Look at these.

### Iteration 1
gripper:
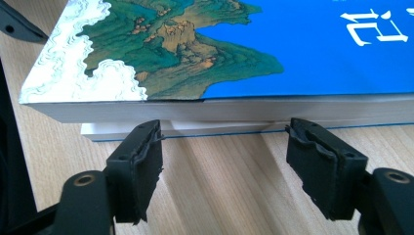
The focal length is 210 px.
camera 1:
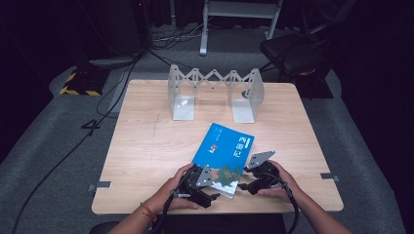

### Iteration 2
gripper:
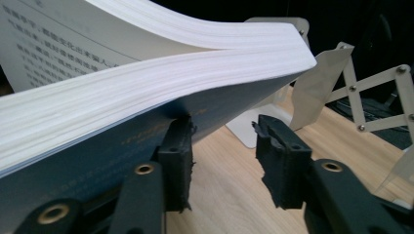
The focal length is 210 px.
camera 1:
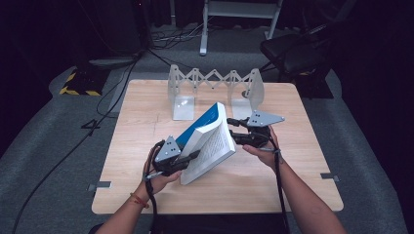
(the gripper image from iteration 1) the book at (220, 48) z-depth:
8.3 centimetres
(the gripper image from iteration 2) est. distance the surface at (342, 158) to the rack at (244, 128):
16.0 centimetres
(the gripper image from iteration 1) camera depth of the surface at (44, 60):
7.5 centimetres
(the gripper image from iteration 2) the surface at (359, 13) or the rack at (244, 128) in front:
the rack at (244, 128)
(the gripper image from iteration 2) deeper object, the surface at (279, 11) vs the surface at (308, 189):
the surface at (279, 11)
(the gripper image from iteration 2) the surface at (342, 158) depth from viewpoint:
33.6 centimetres
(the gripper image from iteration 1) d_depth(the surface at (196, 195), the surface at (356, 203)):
4.6 centimetres
